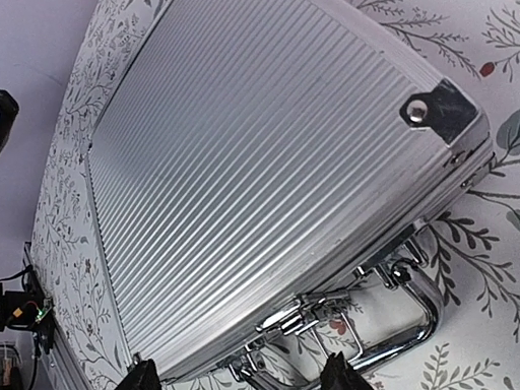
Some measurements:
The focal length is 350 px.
If the arm adds an item to the right end of the row formed by the briefcase and the handle, which one does it go next to, the briefcase or the handle?
(A) the briefcase (B) the handle
B
Would a leftward swipe starting at the handle, as seen by the camera, head toward the briefcase?
(A) no (B) yes
B
